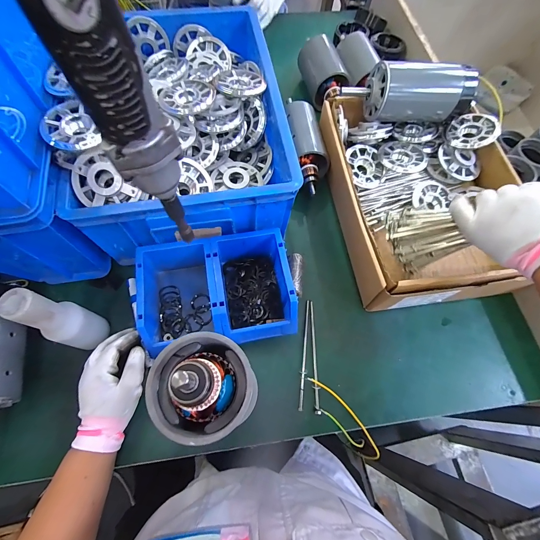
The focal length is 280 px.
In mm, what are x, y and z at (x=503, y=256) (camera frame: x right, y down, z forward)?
(265, -14, 326)

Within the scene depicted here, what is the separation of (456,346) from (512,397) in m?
0.095

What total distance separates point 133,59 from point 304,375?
1.246 feet

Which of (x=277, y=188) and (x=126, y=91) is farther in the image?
(x=277, y=188)

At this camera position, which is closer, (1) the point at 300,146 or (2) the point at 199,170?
(2) the point at 199,170

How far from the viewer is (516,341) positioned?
1.454 ft

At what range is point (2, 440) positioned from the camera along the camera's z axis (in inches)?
14.12

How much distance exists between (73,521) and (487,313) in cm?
62.1

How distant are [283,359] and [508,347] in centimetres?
35.4

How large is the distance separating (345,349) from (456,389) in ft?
0.559

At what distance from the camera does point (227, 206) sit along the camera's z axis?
358 millimetres

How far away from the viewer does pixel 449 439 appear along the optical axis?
919mm

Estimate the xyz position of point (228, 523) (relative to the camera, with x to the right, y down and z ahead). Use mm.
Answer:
(-41, 249, 255)

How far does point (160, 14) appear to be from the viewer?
50.2cm

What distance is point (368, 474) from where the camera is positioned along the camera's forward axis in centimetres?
88.1

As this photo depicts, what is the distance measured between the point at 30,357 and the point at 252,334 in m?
0.323

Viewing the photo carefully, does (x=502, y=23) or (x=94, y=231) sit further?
(x=502, y=23)

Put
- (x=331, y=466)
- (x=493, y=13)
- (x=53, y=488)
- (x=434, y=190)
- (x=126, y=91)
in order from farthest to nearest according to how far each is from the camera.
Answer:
1. (x=493, y=13)
2. (x=434, y=190)
3. (x=331, y=466)
4. (x=53, y=488)
5. (x=126, y=91)

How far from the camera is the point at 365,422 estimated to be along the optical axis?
0.380m

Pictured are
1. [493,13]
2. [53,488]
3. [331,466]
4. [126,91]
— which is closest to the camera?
[126,91]

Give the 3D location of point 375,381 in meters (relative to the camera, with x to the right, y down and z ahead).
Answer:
(0.156, 0.168, 0.407)

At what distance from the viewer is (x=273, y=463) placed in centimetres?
40.7

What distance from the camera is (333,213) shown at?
0.527m
